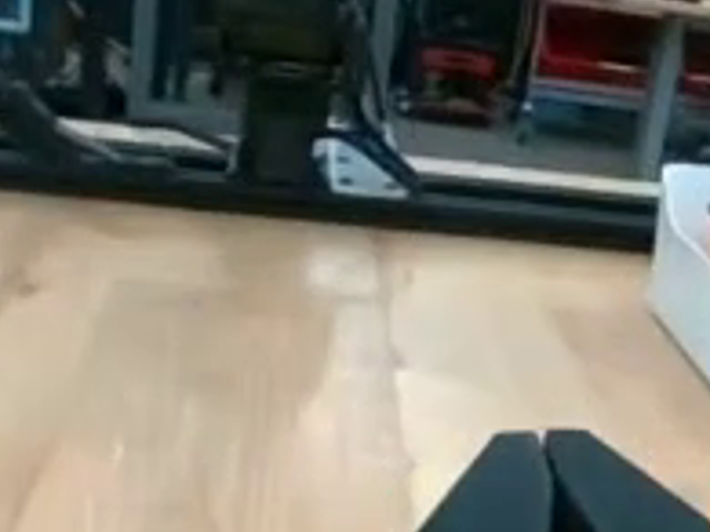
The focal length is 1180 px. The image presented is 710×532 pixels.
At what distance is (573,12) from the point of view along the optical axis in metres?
3.782

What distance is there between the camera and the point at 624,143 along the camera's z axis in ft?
12.698

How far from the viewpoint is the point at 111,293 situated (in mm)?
597

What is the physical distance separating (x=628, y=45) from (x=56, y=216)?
333.8 centimetres

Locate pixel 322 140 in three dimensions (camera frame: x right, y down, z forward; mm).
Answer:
(-19, -78, 740)

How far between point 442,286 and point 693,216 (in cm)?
14.4

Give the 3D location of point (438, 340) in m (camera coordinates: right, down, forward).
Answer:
(0.042, 0.037, 0.585)

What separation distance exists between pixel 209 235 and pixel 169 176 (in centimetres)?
5.7

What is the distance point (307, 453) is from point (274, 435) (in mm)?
18

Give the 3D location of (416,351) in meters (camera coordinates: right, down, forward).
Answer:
(0.031, 0.041, 0.573)

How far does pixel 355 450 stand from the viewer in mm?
473

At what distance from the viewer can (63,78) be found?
2.795 metres

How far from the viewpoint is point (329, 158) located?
765 millimetres

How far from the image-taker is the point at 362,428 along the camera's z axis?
494mm

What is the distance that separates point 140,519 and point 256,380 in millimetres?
121

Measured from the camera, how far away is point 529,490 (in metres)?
0.090

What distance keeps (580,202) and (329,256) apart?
0.197 metres

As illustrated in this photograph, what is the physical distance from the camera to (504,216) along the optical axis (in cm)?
74.2
